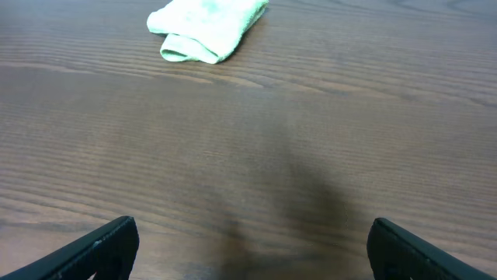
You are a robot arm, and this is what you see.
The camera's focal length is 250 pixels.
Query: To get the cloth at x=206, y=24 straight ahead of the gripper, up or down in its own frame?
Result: up
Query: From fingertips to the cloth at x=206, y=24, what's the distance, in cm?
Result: roughly 31.2 cm
